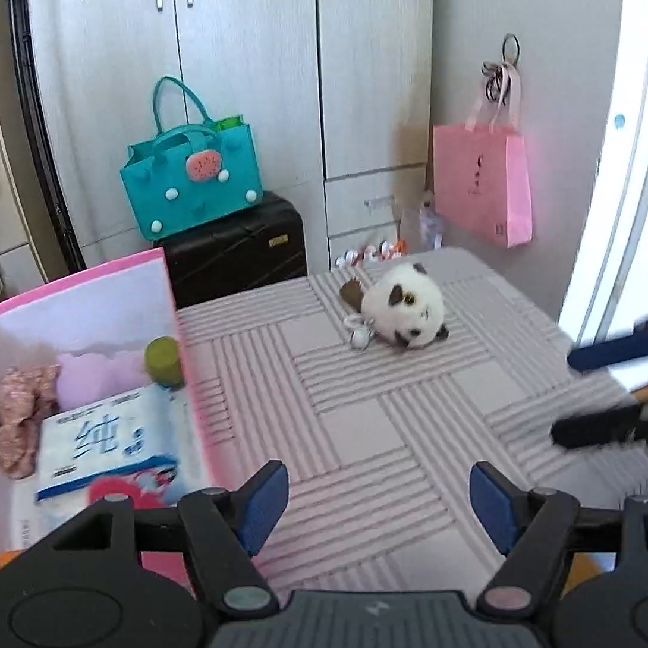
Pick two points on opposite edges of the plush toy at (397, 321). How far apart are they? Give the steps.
Actual size ≈ 7.1 cm
Endpoints: (384, 275), (406, 348)
Apparent size = √((406 - 384)² + (348 - 275)²) = 76 px
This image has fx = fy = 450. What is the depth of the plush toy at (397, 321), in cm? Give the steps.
Depth = focal length × actual size / apparent size = 450 × 7.1 / 76 = 42.0 cm
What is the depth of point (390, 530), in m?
0.292
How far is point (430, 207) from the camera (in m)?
1.287
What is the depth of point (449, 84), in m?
1.064
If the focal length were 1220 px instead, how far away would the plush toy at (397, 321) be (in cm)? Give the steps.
Depth = focal length × actual size / apparent size = 1220 × 7.1 / 76 = 114.0 cm
